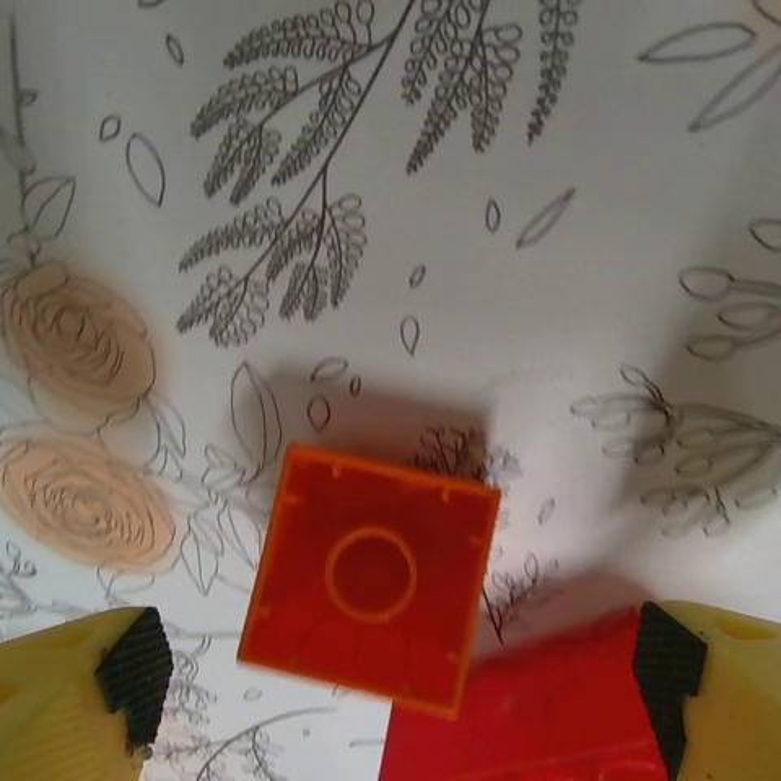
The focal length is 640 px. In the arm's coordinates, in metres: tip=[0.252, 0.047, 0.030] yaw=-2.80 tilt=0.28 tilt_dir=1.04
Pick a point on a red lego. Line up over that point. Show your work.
Red lego: at (550, 711)
Spot straight below the gripper: (403, 632)
Offset right in the picture ~ 0.025 m
Offset up in the picture ~ -0.029 m
Picture right, in the arm's axes = (cos(yaw), sin(yaw)) = (cos(-2.80), sin(-2.80)) = (-0.942, -0.335)
Picture up, in the arm's axes = (-sin(yaw), cos(yaw)) = (0.335, -0.942)
Move = offset right * picture right + offset up * picture up = 0.025 * (-0.942, -0.335) + (-0.029) * (0.335, -0.942) = (-0.033, 0.019) m
Target = tip + move = (0.252, 0.047) + (-0.033, 0.019) = (0.219, 0.066) m
Distance to move = sqrt((-0.033)**2 + 0.019**2) = 0.038 m
Already lined up (within 0.02 m)? 0.038 >= 0.02, so no
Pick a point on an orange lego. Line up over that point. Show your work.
Orange lego: at (366, 593)
Spot straight below the gripper: (403, 632)
Offset right in the picture ~ -0.005 m
Offset up in the picture ~ 0.006 m
Picture right, in the arm's axes = (cos(yaw), sin(yaw)) = (cos(-2.80), sin(-2.80)) = (-0.942, -0.335)
Picture up, in the arm's axes = (-sin(yaw), cos(yaw)) = (0.335, -0.942)
Move = offset right * picture right + offset up * picture up = -0.005 * (-0.942, -0.335) + 0.006 * (0.335, -0.942) = (0.007, -0.004) m
Target = tip + move = (0.252, 0.047) + (0.007, -0.004) = (0.259, 0.043) m
Distance to move = sqrt(0.007**2 + (-0.004)**2) = 0.008 m
Already lined up (within 0.02 m)? 0.008 < 0.02, so yes
